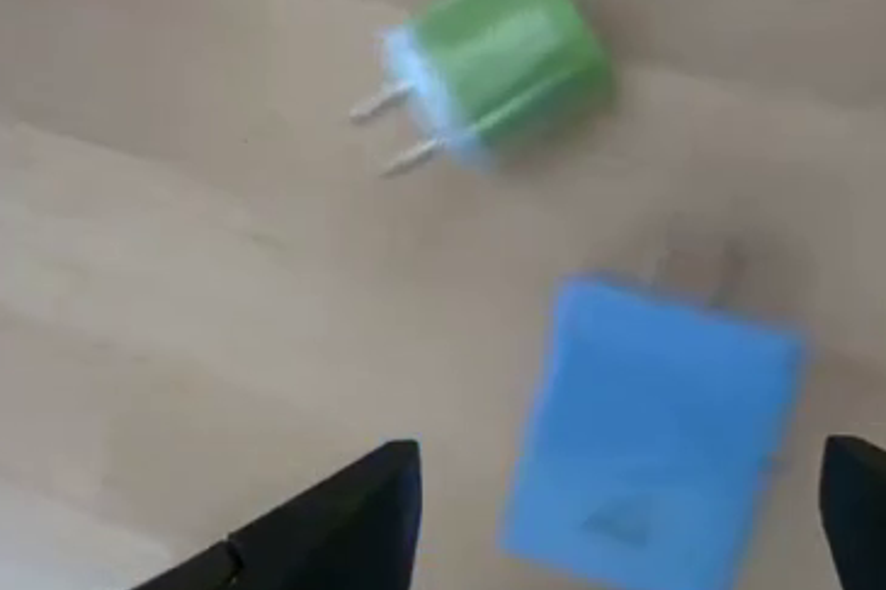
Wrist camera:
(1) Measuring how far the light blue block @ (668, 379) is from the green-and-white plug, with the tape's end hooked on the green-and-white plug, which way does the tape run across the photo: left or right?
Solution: right
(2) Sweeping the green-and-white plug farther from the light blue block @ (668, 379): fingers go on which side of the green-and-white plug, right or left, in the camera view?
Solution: right
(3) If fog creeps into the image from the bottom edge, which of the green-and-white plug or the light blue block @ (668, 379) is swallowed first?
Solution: the light blue block
